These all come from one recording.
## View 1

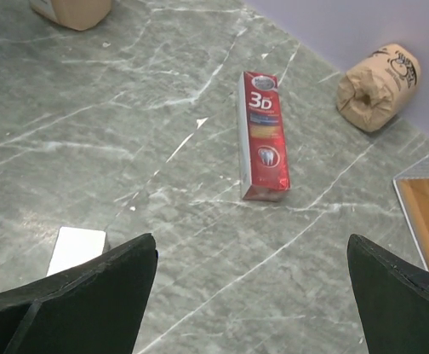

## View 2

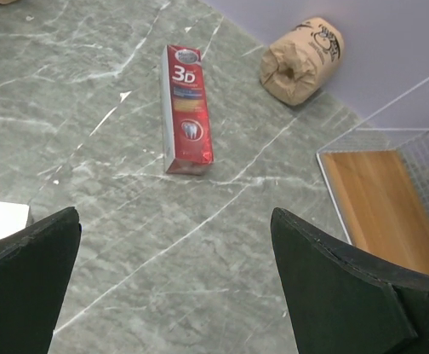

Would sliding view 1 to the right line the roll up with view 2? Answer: no
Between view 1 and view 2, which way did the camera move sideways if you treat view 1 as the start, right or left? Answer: right
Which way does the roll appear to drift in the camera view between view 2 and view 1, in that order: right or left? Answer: right
